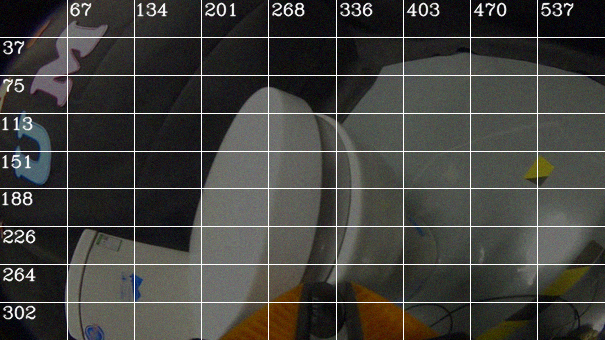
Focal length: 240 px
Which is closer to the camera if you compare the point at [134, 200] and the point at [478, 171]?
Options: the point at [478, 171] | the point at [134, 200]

the point at [478, 171]

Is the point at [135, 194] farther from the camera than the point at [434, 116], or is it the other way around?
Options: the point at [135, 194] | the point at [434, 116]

the point at [135, 194]

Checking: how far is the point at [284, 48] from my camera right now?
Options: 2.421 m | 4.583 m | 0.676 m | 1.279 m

0.676 m

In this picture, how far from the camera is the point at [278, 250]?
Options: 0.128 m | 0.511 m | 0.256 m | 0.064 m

0.128 m

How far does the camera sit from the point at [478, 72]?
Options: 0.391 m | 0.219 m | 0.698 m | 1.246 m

0.391 m

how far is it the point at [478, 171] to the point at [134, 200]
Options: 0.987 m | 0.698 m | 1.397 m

0.987 m

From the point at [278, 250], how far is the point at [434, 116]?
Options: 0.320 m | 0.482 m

0.482 m

